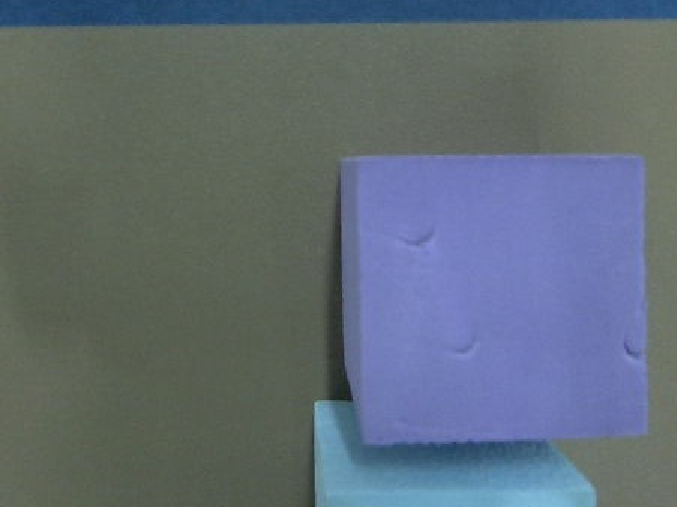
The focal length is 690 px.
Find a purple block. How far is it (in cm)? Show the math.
Position in the image: (494, 270)
Edge pixels: (492, 156), (495, 440)
Apparent size = √((495 - 492)² + (440 - 156)²) = 284 px
True size ≈ 6.0 cm
Distance from the camera = focal length × true size / apparent size = 690 × 6.0 / 284 = 14.6 cm
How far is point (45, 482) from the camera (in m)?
0.201
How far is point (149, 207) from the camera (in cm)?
20.0
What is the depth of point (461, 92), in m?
0.204
